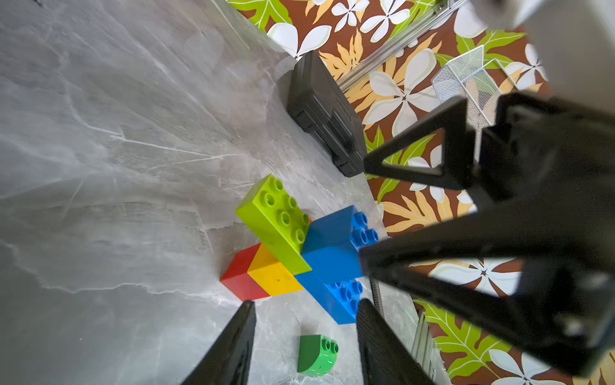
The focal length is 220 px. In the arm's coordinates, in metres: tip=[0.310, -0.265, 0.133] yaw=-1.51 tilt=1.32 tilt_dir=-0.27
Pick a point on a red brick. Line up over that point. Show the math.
Red brick: pixel (242, 277)
Spot straight below the gripper: (175, 339)
Gap right in the image ≈ 0.026 m
Gap up in the image ≈ 0.042 m
Image right, in the arm's axes = (cos(yaw), sin(yaw)) = (cos(-1.51), sin(-1.51)) = (0.061, -0.998)
Image up, in the arm's axes = (-sin(yaw), cos(yaw)) = (0.998, 0.061)
Move = gap right · image right + gap up · image up = 0.026 · (0.061, -0.998) + 0.042 · (0.998, 0.061) = (0.044, -0.023) m
Target = tip + move = (0.310, -0.265) + (0.044, -0.023) = (0.354, -0.288) m
Length of the move = √(0.044² + (-0.023)²) = 0.050 m
Already lined up (within 0.02 m)? 0.050 ≥ 0.02, so no
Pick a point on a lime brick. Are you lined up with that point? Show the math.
Lime brick: pixel (276, 223)
Spot straight below the gripper: (175, 339)
Gap right in the image ≈ -0.001 m
Gap up in the image ≈ 0.052 m
Image right, in the arm's axes = (cos(yaw), sin(yaw)) = (cos(-1.51), sin(-1.51)) = (0.061, -0.998)
Image up, in the arm's axes = (-sin(yaw), cos(yaw)) = (0.998, 0.061)
Move = gap right · image right + gap up · image up = -0.001 · (0.061, -0.998) + 0.052 · (0.998, 0.061) = (0.052, 0.004) m
Target = tip + move = (0.310, -0.265) + (0.052, 0.004) = (0.362, -0.261) m
Length of the move = √(0.052² + 0.004²) = 0.052 m
Lined up (within 0.02 m)? 0.052 ≥ 0.02, so no
